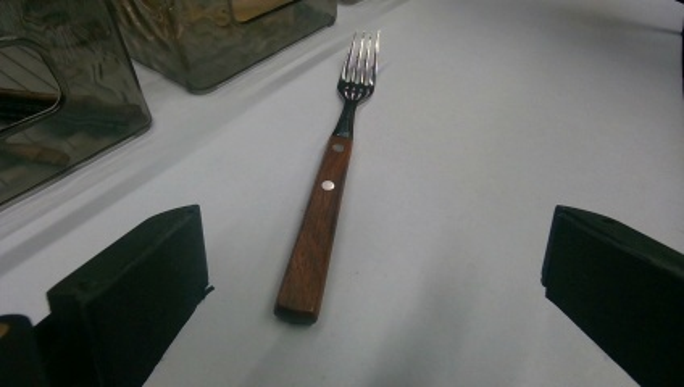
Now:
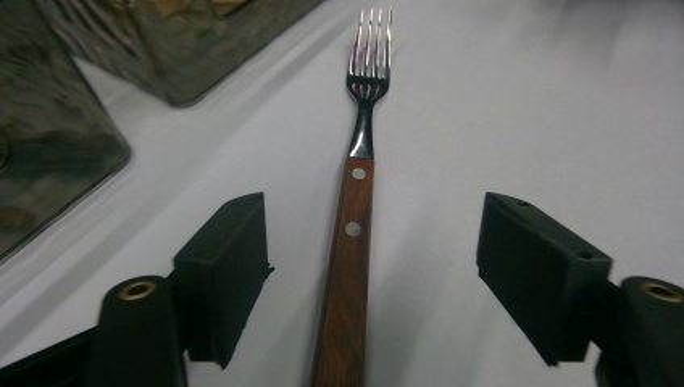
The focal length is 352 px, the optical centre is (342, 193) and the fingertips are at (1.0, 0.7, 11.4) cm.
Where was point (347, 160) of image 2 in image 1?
[330, 140]
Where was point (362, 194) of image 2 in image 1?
[339, 161]
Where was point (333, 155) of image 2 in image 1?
[319, 138]
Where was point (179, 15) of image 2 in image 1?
[206, 18]
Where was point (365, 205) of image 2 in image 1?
[341, 170]
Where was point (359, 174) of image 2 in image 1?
[338, 148]
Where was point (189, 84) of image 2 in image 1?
[207, 76]
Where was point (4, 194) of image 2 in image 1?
[50, 134]
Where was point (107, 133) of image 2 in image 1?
[136, 103]
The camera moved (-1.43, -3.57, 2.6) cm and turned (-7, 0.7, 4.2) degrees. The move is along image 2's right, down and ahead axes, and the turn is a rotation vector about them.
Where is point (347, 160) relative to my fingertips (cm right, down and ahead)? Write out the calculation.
Match in image 1: (330, 140)
Lens distortion: small
With the camera's turn undone = (330, 140) rotated by (7, -0.7, -4.2) degrees = (320, 96)
Shift in y = 96 - 160 = -64 px
Pixels from centre = 96 - 193 = -97 px
Depth = (focal length · move down - pixels from centre · move ahead) / shift = (352 · (-3.57) - (-97) · 2.6) / (-64) = (-1256.64 - (-252.2)) / (-64) = -1004.44 / (-64) = 15.7 cm
Right of the camera = (x - centre x) · depth / focal length = (347 - 342) · 15.7 / 352 = 0.2 cm
Down from the camera = (y - centre y) · depth / focal length = (160 - 193) · 15.7 / 352 = -1.5 cm
Offset = (right, down, depth) - fingertips = (0.2, -1.5, 15.7) - (1.0, 0.7, 11.4) = (-0.8, -2.2, 4.3) cm
Would closing now pinch that exact spot? no
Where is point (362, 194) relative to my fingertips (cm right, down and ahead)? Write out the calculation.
Match in image 1: (339, 161)
Lens distortion: small
With the camera's turn undone = (339, 161) rotated by (7, -0.7, -4.2) degrees = (331, 117)
Shift in y = 117 - 194 = -77 px
Pixels from centre = 117 - 193 = -76 px
Depth = (focal length · move down - pixels from centre · move ahead) / shift = (352 · (-3.57) - (-76) · 2.6) / (-77) = (-1256.64 - (-197.6)) / (-77) = -1059.04 / (-77) = 13.8 cm
Right of the camera = (x - centre x) · depth / focal length = (362 - 342) · 13.8 / 352 = 0.8 cm
Down from the camera = (y - centre y) · depth / focal length = (194 - 193) · 13.8 / 352 = 0.0 cm
Offset = (right, down, depth) - fingertips = (0.8, 0.0, 13.8) - (1.0, 0.7, 11.4) = (-0.2, -0.7, 2.4) cm
Would closing now pinch that exact spot? no
